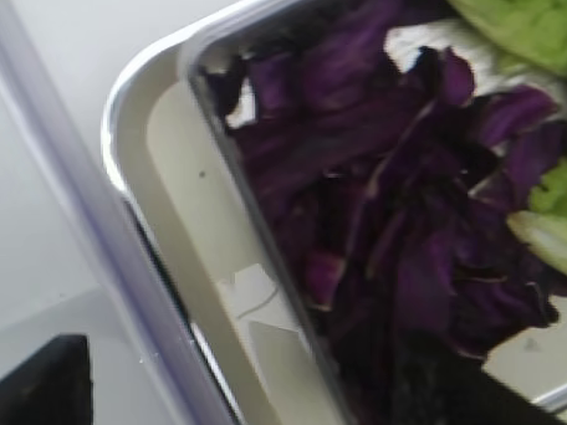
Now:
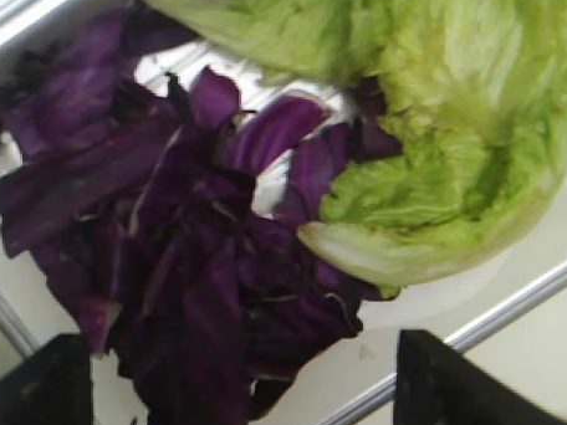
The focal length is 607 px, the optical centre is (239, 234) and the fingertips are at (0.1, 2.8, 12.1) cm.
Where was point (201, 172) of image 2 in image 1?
[432, 147]
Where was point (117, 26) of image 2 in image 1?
out of view
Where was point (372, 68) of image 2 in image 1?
out of view
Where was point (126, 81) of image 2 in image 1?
[381, 50]
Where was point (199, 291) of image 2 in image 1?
[415, 261]
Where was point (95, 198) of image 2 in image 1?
[343, 157]
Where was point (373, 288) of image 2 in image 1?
out of view
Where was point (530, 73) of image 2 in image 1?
out of view
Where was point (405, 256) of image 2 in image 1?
out of view
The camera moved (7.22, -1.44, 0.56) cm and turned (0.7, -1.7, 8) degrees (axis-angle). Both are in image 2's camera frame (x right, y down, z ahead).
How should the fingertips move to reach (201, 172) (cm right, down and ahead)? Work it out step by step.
Same point in image 1: (432, 147)
Lens distortion: small
Without the rotation = (432, 147) rotated by (-0.7, 1.7, -8) degrees = (438, 126)
Parallax in x = 438 - 201 = 237 px
Pixels from centre = 438 - 239 = 199 px
Depth = (focal length × move right - pixels from centre × move ahead) / parallax = (607 × 7.22 - 199 × 0.56) / 237 = (4382.54 - 111.44) / 237 = 4271.1 / 237 = 18.0 cm
Right of the camera = (x - centre x) × depth / focal length = (201 - 239) × 18.0 / 607 = -1.1 cm
Down from the camera = (y - centre y) × depth / focal length = (172 - 234) × 18.0 / 607 = -1.8 cm
From the fingertips = (right, down, depth) - fingertips = (-1.1, -1.8, 18.0) - (0.1, 2.8, 12.1) = (-1.2, -4.6, 5.9) cm
Between the fingers? no
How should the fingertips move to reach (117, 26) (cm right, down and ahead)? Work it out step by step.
Same point in image 1: out of view, so can't triangulate
Estimated depth ≈ 16.4 cm
Right of the camera = (x - centre x) × depth / focal length = (117 - 239) × 16.4 / 607 = -3.3 cm
Down from the camera = (y - centre y) × depth / focal length = (26 - 234) × 16.4 / 607 = -5.6 cm
From the fingertips = (right, down, depth) - fingertips = (-3.3, -5.6, 16.4) - (0.1, 2.8, 12.1) = (-3.4, -8.4, 4.3) cm
Between the fingers? no
